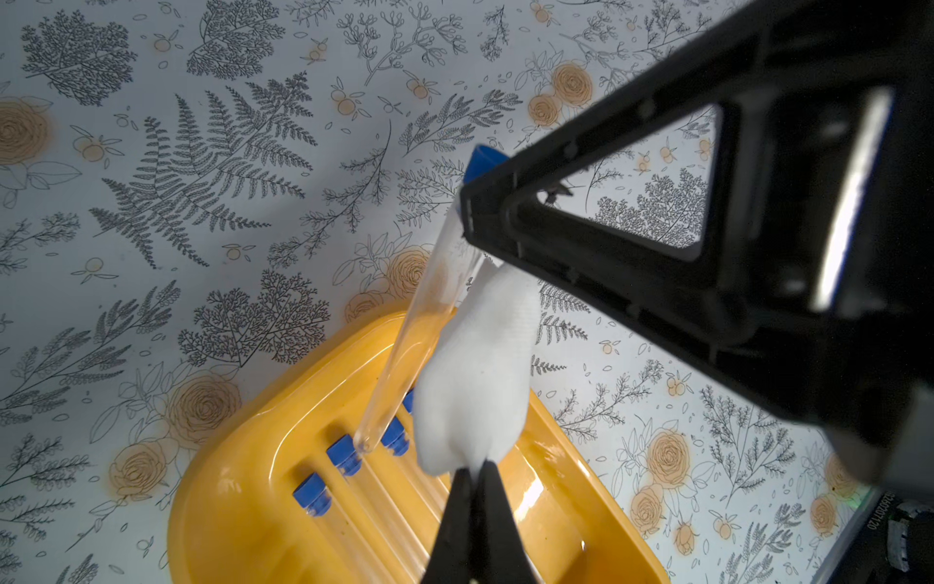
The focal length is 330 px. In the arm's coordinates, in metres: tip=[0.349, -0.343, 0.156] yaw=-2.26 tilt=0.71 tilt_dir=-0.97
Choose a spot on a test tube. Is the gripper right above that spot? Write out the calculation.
Test tube: at (313, 495)
Going straight down, the gripper lands at: (426, 411)
Offset right in the picture ≈ -0.066 m
Offset up in the picture ≈ -0.038 m
Picture right, in the arm's axes = (cos(yaw), sin(yaw)) = (cos(-2.26), sin(-2.26)) = (-0.636, -0.772)
Picture up, in the arm's axes = (-sin(yaw), cos(yaw)) = (0.772, -0.636)
Move = offset right · picture right + offset up · picture up = -0.066 · (-0.636, -0.772) + (-0.038) · (0.772, -0.636) = (0.013, 0.075) m
Goal = tip + move = (0.349, -0.343) + (0.013, 0.075) = (0.362, -0.268) m
Length of the move = √(0.013² + 0.075²) = 0.076 m
Lined up (within 0.02 m)? 0.076 ≥ 0.02, so no
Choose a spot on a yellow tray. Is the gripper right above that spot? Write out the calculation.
Yellow tray: at (241, 532)
Going straight down, the gripper lands at: (426, 411)
Offset right in the picture ≈ -0.094 m
Offset up in the picture ≈ -0.045 m
Picture right, in the arm's axes = (cos(yaw), sin(yaw)) = (cos(-2.26), sin(-2.26)) = (-0.636, -0.772)
Picture up, in the arm's axes = (-sin(yaw), cos(yaw)) = (0.772, -0.636)
Move = offset right · picture right + offset up · picture up = -0.094 · (-0.636, -0.772) + (-0.045) · (0.772, -0.636) = (0.025, 0.101) m
Goal = tip + move = (0.349, -0.343) + (0.025, 0.101) = (0.374, -0.242) m
Length of the move = √(0.025² + 0.101²) = 0.104 m
Lined up (within 0.02 m)? 0.104 ≥ 0.02, so no
